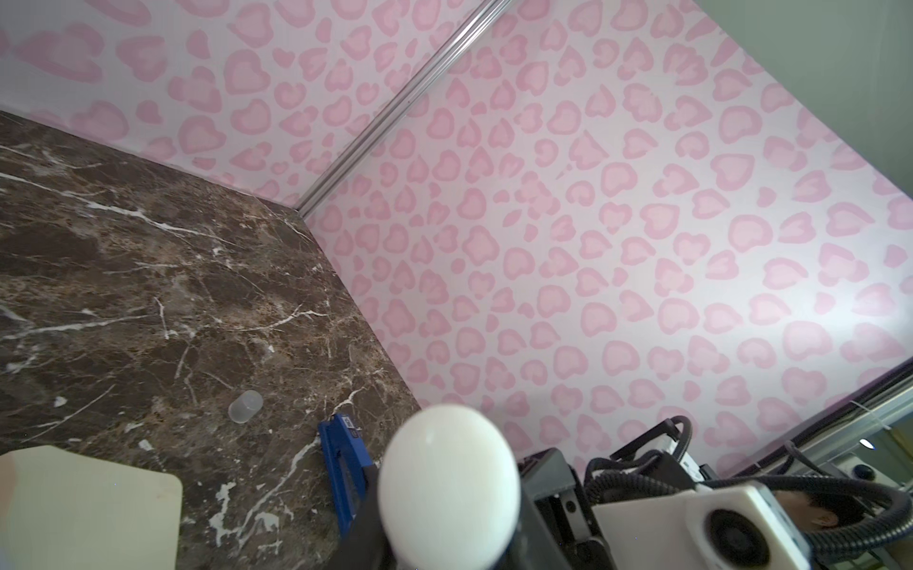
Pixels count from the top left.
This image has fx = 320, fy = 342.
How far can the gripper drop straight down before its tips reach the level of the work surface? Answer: 289 mm.
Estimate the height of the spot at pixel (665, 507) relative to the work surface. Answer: 327 mm.
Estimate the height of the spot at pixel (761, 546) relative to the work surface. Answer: 351 mm.
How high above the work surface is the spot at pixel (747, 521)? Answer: 353 mm.
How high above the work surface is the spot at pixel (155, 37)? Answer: 151 mm.
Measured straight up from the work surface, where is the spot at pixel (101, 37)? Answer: 115 mm.
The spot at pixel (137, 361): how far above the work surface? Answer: 0 mm.
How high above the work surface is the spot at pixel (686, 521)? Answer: 332 mm.
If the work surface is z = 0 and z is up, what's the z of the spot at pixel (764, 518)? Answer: 359 mm.
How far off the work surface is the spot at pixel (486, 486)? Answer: 316 mm.
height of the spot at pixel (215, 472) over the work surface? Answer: 0 mm.
